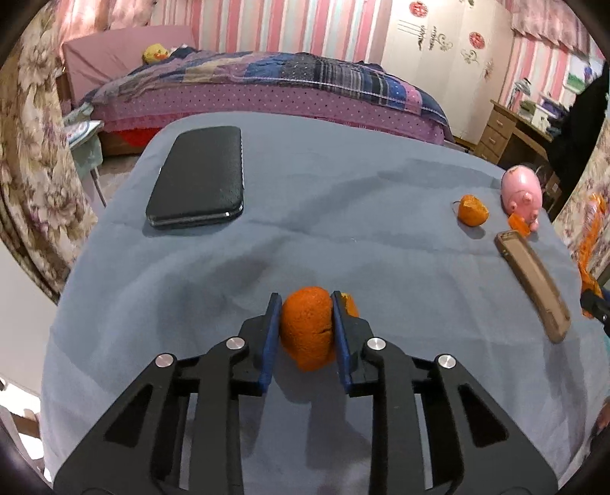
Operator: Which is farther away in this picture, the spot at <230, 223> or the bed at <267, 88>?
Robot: the bed at <267, 88>
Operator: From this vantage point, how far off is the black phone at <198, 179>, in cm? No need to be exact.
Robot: Around 18 cm.
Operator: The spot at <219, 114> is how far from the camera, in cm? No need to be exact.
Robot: Looks like 30 cm.
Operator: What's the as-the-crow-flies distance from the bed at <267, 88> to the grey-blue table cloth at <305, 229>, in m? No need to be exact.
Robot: Somewhere around 0.99 m.
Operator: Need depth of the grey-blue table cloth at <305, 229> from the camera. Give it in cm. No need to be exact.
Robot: Somewhere near 17 cm.
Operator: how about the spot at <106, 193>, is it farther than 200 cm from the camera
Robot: no
